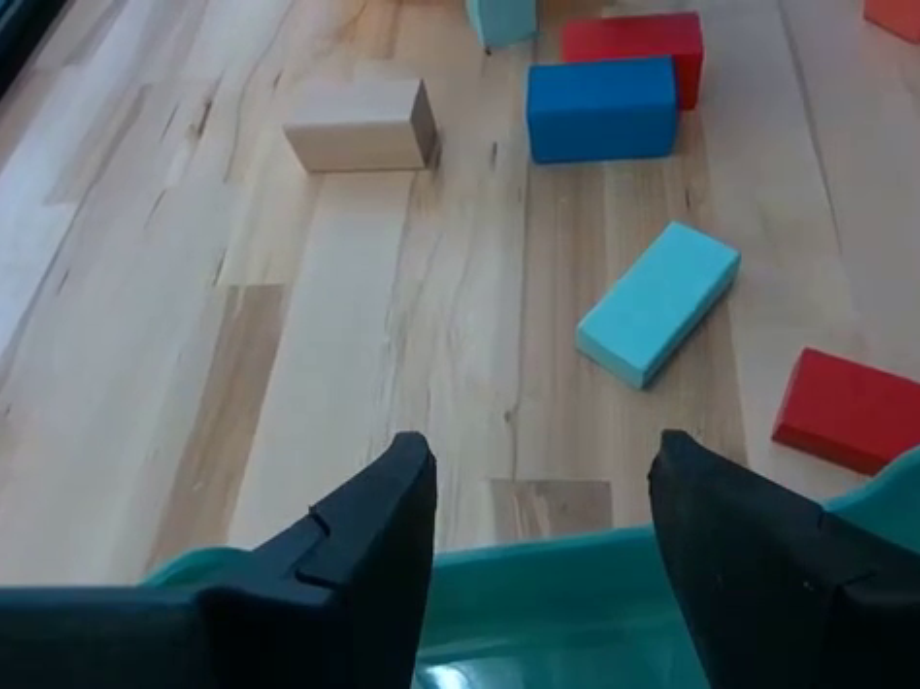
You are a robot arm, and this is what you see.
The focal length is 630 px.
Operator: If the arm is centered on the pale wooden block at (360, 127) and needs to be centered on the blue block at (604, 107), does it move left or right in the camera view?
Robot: right
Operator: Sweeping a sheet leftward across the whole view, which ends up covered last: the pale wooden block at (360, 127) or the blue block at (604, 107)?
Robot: the pale wooden block
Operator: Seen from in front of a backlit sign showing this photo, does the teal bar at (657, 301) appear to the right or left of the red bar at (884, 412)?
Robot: left
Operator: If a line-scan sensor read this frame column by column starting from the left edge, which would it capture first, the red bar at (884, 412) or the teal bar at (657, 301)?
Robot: the teal bar
